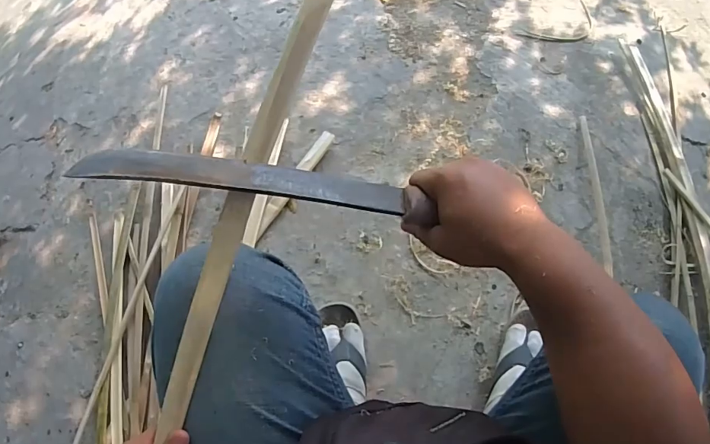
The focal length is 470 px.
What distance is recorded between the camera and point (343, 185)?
387 mm

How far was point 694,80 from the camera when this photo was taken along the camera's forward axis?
981 mm

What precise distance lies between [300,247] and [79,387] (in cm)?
49.8

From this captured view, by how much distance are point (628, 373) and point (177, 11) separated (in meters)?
1.362

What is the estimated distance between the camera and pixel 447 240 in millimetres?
372

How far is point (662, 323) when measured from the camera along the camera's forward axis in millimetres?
333

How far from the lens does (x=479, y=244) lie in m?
0.356

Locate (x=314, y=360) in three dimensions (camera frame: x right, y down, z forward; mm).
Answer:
(-37, 129, 423)

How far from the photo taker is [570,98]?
958 millimetres

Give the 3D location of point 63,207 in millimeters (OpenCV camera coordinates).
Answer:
(-648, -57, 906)

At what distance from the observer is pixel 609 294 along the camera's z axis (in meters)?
0.302

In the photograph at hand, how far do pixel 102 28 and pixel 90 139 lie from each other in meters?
0.467

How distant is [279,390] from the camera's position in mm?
390

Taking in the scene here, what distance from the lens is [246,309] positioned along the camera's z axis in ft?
1.304

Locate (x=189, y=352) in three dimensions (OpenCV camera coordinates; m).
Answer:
(-0.142, 0.110, 0.372)
